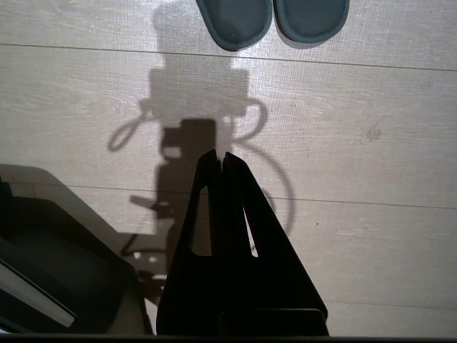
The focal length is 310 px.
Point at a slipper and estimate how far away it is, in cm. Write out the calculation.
Position in the image: (311, 19)
Opposite edges: (276, 21), (344, 21)
Size in the image = 344 - 276 = 68 px
Physical size ≈ 7.6 cm
Distance from the camera = focal length × physical size / size in the image = 310 × 7.6 / 68 = 34.6 cm
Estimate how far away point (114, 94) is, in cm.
41.5
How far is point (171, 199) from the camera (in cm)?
47.5
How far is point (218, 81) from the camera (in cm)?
40.5
